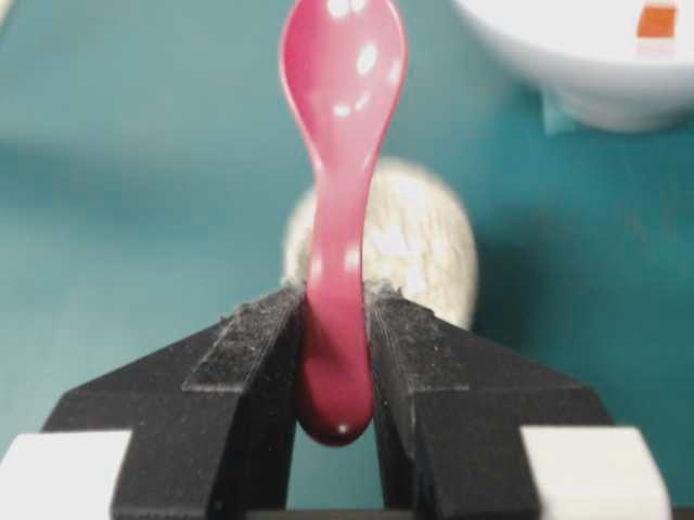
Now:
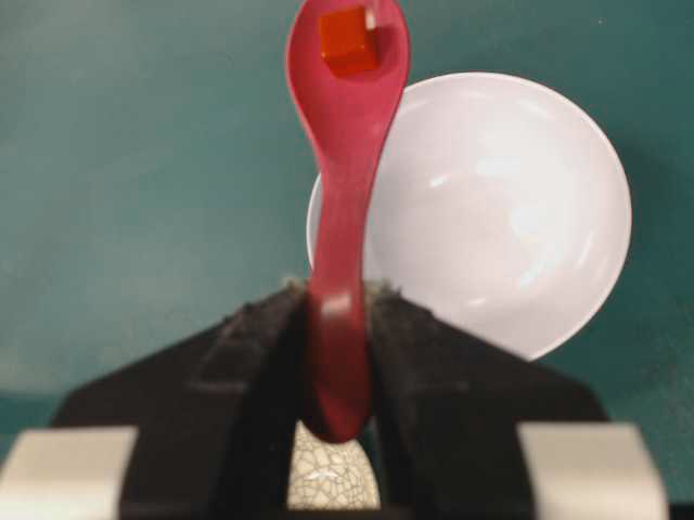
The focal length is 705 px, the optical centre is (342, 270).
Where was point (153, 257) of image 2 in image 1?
[221, 28]
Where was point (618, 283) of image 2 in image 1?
out of view
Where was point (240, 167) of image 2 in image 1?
out of view
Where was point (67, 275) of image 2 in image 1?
[113, 36]
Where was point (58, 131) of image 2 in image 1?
out of view
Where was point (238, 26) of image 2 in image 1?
out of view
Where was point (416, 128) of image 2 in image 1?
out of view
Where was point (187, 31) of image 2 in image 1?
out of view
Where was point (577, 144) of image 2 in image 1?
out of view
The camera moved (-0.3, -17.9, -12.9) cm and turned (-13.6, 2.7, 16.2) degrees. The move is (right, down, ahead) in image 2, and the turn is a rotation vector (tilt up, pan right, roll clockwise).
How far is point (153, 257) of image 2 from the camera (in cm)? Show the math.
Same point in image 1: (221, 28)
Lens distortion: small
Corrected for the turn = (221, 28) rotated by (13.6, -2.7, -16.2) degrees = (74, -125)
Shift in y = -125 − 257 = -382 px
Pixels from centre = -125 − 270 = -395 px
Depth = (focal length × move down − pixels from centre × move ahead) / shift = (705 × (-17.9) − (-395) × (-12.9)) / (-382) = (-12619.5 − 5095.5) / (-382) = -17715 / (-382) = 46.4 cm
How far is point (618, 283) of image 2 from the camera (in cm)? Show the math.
Same point in image 1: out of view, so can't triangulate
Estimated depth ≈ 37.1 cm
